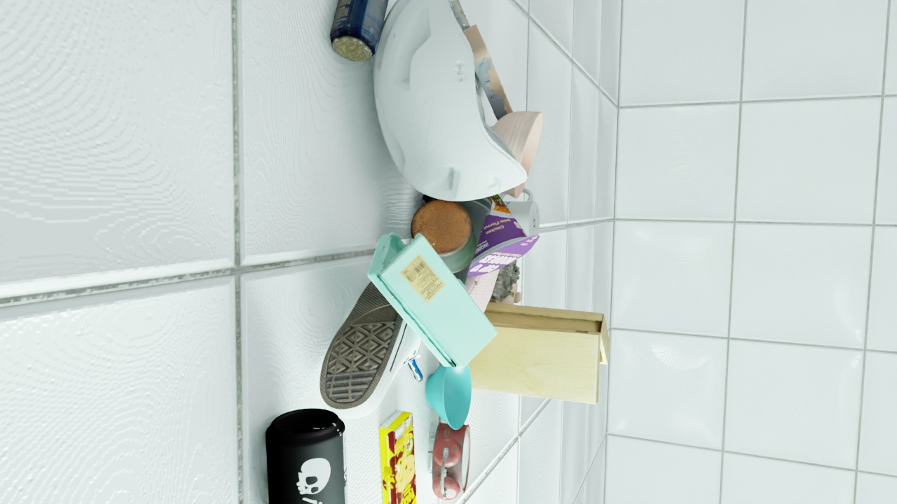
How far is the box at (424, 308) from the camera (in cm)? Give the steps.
Endpoints: (380, 237), (478, 354)
Actual size ~ 17.9 cm
Size in the image = sqrt((478 - 380)**2 + (354 - 237)**2) = 153 px
Focal length ~ 640 px
Depth = focal length * actual size / size in the image = 640 * 17.9 / 153 = 74.9 cm
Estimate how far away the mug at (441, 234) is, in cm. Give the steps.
Endpoints: (417, 209), (471, 258)
Actual size ~ 10.0 cm
Size in the image = sqrt((471 - 417)**2 + (258 - 209)**2) = 73 px
Depth = focal length * actual size / size in the image = 640 * 10.0 / 73 = 87.7 cm
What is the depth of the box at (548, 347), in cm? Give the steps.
Endpoints: (484, 348), (608, 362)
Actual size ~ 23.0 cm
Size in the image = sqrt((608 - 484)**2 + (362 - 348)**2) = 125 px
Depth = focal length * actual size / size in the image = 640 * 23.0 / 125 = 117.8 cm
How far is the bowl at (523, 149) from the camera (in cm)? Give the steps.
Endpoints: (517, 111), (516, 197)
Actual size ~ 14.5 cm
Size in the image = sqrt((517 - 516)**2 + (197 - 111)**2) = 86 px
Depth = focal length * actual size / size in the image = 640 * 14.5 / 86 = 107.9 cm
